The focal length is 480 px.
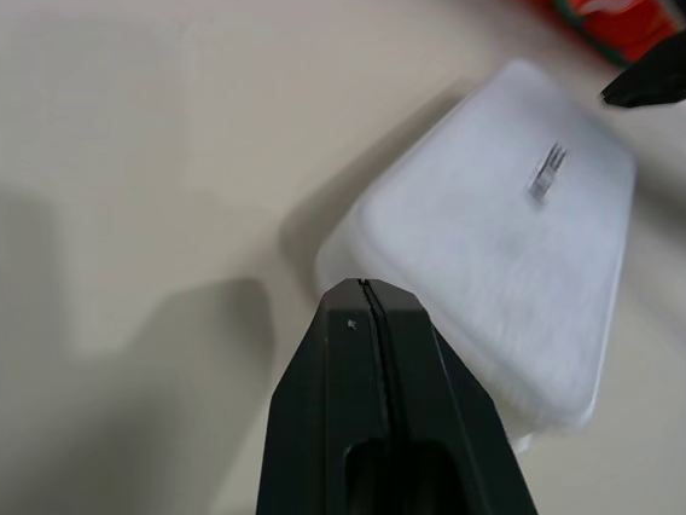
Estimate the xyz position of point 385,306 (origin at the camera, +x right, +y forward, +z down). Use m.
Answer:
(0.007, 0.077, 0.008)

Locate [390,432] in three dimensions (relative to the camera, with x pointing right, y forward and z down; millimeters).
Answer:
(6, 59, 22)

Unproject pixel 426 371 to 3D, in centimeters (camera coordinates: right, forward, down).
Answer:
(1.1, 6.5, 1.6)

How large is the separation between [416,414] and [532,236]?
103 millimetres

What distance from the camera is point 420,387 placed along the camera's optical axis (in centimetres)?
6.3

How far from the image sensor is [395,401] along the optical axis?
62 millimetres

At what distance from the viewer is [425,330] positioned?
7.2 cm

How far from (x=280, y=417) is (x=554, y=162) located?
159 millimetres

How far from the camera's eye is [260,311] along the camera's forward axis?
13.9 cm

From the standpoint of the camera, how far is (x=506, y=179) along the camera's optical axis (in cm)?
15.5

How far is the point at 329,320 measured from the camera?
7.4cm

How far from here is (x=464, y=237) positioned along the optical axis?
12.8 centimetres

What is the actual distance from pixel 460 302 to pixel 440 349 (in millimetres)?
48

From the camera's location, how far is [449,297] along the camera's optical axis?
0.377 feet

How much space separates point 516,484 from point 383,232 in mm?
73

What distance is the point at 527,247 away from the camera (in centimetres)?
14.2

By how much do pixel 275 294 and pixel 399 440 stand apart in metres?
0.090

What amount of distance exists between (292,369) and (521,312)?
8.1 cm
